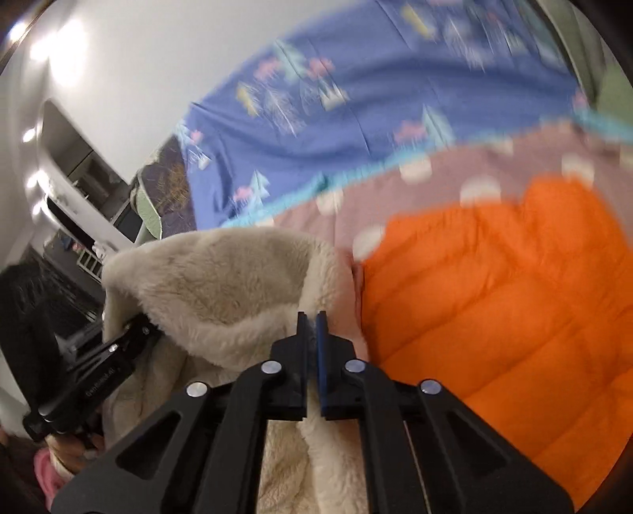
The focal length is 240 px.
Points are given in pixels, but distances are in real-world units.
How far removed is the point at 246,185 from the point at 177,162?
45.2 cm

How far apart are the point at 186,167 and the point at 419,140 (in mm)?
943

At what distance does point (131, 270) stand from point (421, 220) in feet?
0.84

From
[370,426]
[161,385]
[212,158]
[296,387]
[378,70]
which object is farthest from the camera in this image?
[212,158]

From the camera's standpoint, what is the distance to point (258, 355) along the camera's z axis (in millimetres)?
122

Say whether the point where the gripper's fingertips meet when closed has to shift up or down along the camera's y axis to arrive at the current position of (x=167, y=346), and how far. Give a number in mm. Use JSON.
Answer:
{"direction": "down", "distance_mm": 34}

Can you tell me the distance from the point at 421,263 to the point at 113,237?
3342mm

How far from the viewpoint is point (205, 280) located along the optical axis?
142 millimetres

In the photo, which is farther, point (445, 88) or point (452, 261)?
point (445, 88)

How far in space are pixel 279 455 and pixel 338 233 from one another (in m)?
0.37

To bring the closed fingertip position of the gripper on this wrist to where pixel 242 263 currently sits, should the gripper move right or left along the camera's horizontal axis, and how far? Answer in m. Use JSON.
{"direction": "left", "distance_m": 0.050}

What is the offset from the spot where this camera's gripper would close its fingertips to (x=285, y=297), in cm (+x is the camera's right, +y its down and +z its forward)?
(-2.0, -0.8, 3.1)

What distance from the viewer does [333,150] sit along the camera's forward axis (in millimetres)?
652

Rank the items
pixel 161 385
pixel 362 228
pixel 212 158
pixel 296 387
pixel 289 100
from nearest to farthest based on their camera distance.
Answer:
pixel 296 387
pixel 161 385
pixel 362 228
pixel 289 100
pixel 212 158

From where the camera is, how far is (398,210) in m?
0.38

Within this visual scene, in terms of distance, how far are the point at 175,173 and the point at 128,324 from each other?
1090mm

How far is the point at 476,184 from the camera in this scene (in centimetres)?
30.6

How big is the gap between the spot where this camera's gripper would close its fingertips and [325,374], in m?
0.05

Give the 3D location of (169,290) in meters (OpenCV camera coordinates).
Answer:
(-0.087, 0.021, 0.126)

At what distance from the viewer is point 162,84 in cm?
75.8

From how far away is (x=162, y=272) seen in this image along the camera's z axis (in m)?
0.13

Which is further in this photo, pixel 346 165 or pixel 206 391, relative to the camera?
pixel 346 165

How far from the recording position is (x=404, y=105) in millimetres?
525

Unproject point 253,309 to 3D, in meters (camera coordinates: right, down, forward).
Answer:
(-0.039, 0.035, 0.150)

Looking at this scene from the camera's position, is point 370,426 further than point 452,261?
No

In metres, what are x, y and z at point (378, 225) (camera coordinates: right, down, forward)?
(0.104, -0.048, 0.386)

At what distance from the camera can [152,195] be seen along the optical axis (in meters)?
1.11
